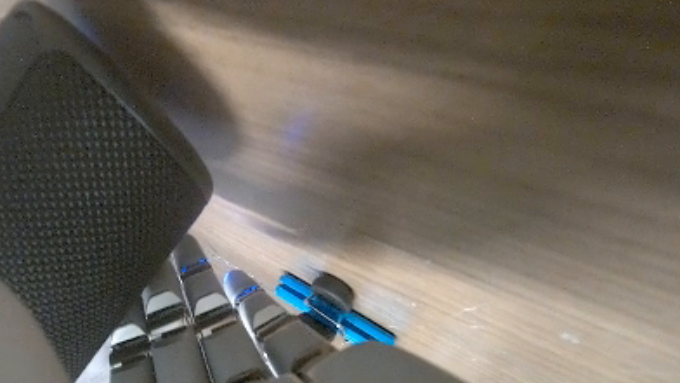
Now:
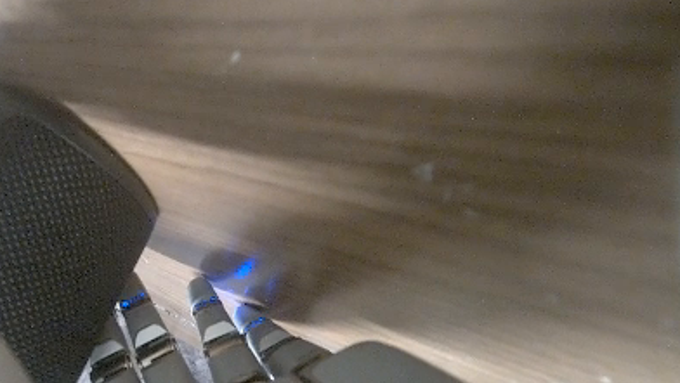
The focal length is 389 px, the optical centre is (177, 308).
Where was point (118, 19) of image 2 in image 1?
out of view
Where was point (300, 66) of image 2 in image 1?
out of view
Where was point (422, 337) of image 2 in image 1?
[598, 302]
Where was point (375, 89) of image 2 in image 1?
out of view
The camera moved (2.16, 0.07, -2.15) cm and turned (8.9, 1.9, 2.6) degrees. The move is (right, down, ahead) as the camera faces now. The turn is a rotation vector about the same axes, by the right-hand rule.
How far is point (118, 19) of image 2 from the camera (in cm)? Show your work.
Same point in image 1: out of view, so can't triangulate
Depth by eye: about 7.0 cm
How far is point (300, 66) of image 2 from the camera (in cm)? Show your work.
Same point in image 1: out of view, so can't triangulate
Depth by eye: about 5.7 cm
